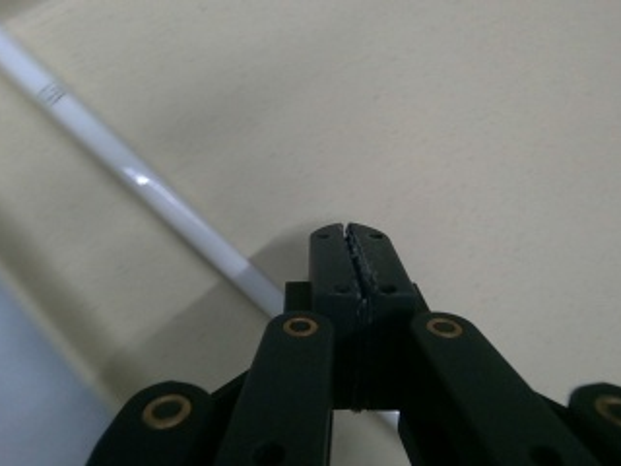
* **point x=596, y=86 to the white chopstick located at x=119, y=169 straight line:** 163 mm
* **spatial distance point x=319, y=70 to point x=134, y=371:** 102 mm
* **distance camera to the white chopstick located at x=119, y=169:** 115 mm
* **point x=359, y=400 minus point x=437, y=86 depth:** -62 mm
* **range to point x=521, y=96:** 144 mm
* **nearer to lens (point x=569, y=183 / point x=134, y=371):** point x=134, y=371
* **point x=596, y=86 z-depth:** 151 mm
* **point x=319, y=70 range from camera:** 134 mm
